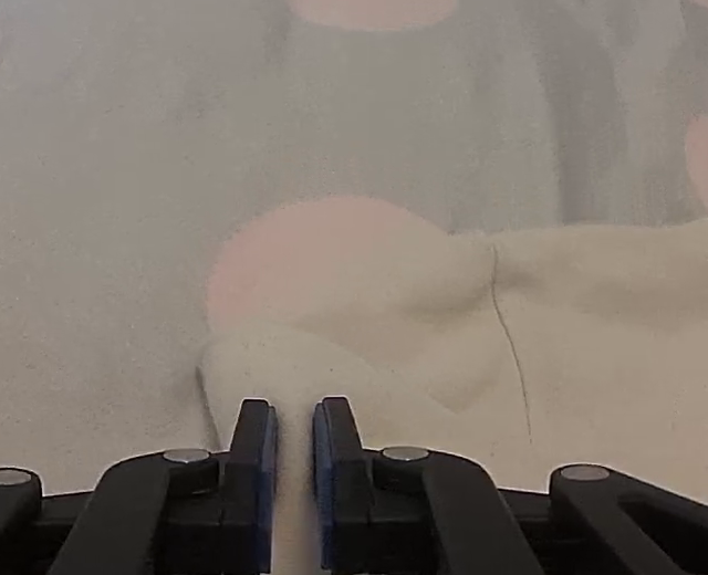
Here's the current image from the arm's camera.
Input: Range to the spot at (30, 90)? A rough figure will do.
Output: From the viewpoint of this photo, the spot at (30, 90) is 26 centimeters away.
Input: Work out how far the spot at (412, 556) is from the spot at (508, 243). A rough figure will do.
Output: Measured point to point, the spot at (412, 556) and the spot at (508, 243) are 15 centimeters apart.
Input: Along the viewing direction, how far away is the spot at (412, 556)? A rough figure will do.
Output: The estimated depth of the spot at (412, 556) from the camera is 10 centimeters.
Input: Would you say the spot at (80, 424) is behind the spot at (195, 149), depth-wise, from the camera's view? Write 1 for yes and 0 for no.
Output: 0
